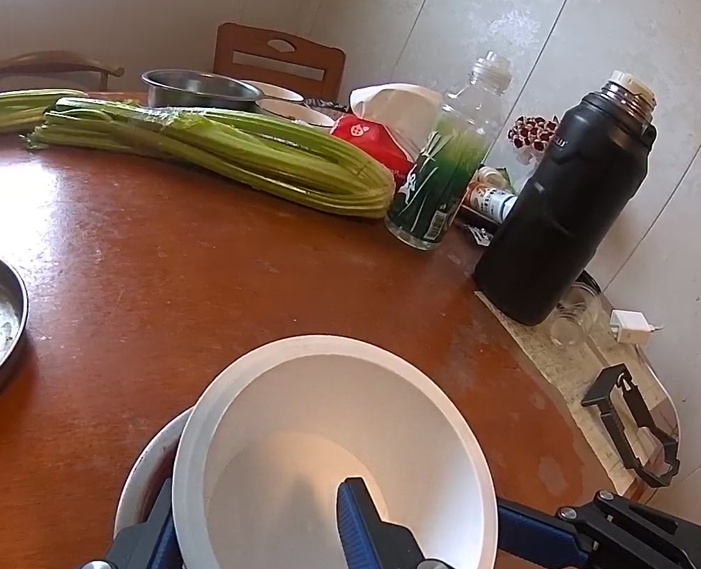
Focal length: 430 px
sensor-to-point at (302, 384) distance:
14cm.
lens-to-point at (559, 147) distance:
37cm.
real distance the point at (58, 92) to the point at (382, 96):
39cm.
